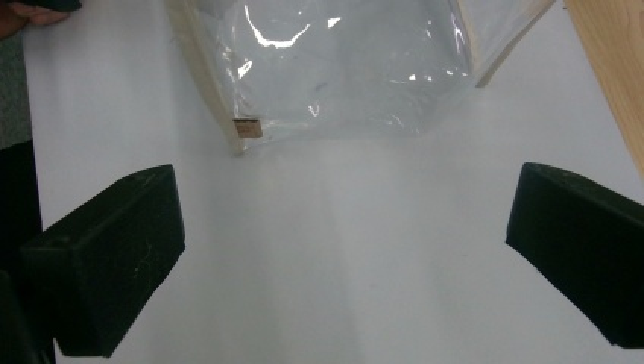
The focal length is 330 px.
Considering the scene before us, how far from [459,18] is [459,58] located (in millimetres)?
40

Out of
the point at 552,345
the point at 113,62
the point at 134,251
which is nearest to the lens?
the point at 134,251

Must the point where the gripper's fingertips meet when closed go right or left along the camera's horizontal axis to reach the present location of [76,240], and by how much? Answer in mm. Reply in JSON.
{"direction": "left", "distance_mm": 50}

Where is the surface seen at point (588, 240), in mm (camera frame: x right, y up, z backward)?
(56, -12, -69)

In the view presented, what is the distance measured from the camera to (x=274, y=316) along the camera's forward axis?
0.845ft

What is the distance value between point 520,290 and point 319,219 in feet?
0.562

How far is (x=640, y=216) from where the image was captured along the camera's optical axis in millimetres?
62

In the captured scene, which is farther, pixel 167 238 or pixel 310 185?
pixel 310 185

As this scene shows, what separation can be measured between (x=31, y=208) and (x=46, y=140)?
14.4 centimetres

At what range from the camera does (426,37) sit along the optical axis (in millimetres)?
302

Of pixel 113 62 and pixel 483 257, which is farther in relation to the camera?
pixel 113 62

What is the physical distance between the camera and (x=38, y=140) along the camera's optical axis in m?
0.281

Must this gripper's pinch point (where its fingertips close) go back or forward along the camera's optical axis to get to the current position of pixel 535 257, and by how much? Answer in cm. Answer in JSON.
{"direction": "back", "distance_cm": 3.0}

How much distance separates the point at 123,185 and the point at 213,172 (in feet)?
0.678

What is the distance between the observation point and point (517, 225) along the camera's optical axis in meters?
0.087

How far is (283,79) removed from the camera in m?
0.294

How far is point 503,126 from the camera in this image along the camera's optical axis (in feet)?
0.945

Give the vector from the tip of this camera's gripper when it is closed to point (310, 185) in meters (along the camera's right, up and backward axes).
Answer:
(-0.018, 0.003, -0.164)

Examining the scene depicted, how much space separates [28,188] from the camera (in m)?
0.379

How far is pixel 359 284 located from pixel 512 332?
12.6 cm

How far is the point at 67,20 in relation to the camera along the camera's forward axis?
0.302m

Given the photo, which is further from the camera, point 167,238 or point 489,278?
point 489,278

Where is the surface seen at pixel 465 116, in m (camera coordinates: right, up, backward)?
(0.127, 0.058, -0.289)

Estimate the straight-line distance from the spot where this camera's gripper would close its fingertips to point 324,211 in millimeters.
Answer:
162

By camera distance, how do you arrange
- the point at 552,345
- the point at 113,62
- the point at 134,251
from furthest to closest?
the point at 113,62
the point at 552,345
the point at 134,251

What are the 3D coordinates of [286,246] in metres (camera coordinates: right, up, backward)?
(-0.028, -0.052, -0.267)

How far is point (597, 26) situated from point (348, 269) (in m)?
0.330
